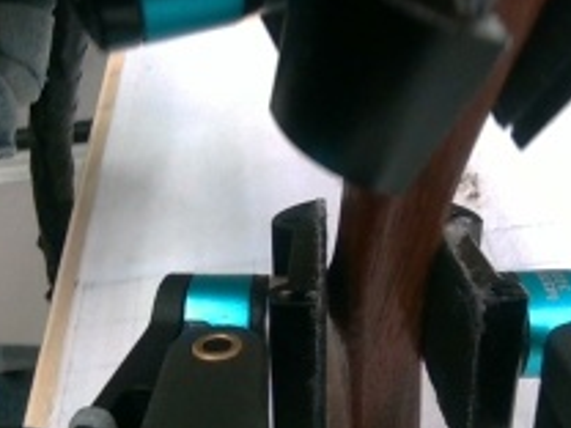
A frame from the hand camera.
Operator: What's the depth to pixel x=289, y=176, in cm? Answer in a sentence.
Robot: Measured from the camera, pixel x=289, y=176 is 27.9 cm away.
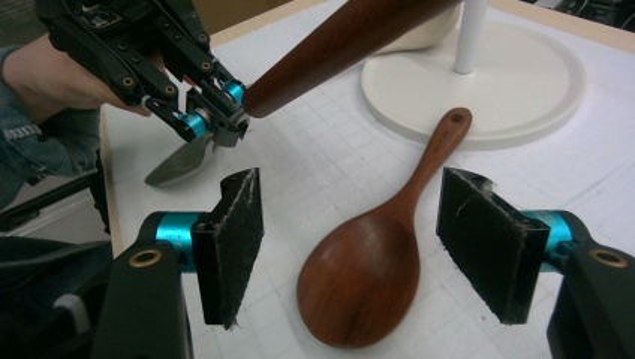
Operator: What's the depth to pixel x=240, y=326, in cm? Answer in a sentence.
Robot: Measured from the camera, pixel x=240, y=326 is 21.4 cm away.
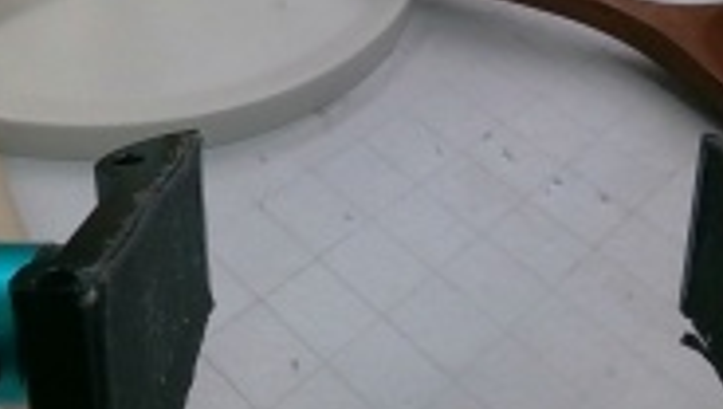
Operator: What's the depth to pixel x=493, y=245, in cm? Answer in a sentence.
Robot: Measured from the camera, pixel x=493, y=245 is 23.0 cm away.
